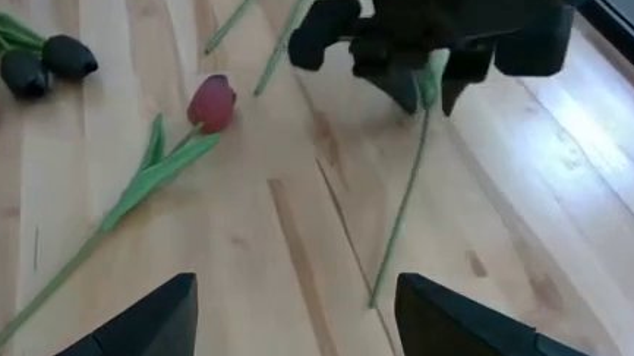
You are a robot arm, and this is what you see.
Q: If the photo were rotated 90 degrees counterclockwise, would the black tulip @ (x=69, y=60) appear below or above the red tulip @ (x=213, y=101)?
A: Below.
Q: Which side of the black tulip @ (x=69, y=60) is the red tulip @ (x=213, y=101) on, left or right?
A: Right.
